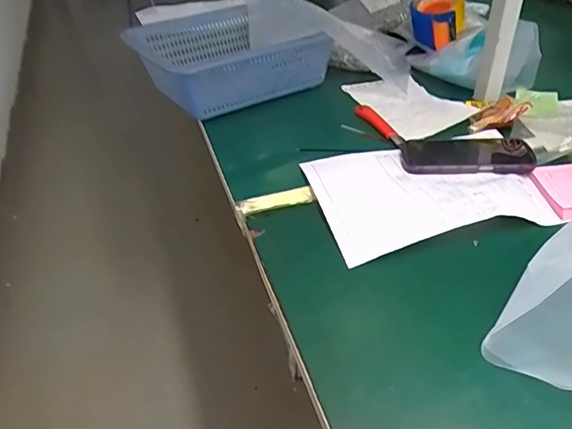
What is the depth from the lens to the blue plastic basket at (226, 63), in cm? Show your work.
Edge pixels: (150, 78), (328, 37)
Real size parallel to the image plane ≈ 30.0 cm
Apparent size = √((328 - 150)² + (78 - 37)²) = 183 px
Focal length ≈ 480 px
Depth = focal length · real size / apparent size = 480 · 30.0 / 183 = 78.7 cm
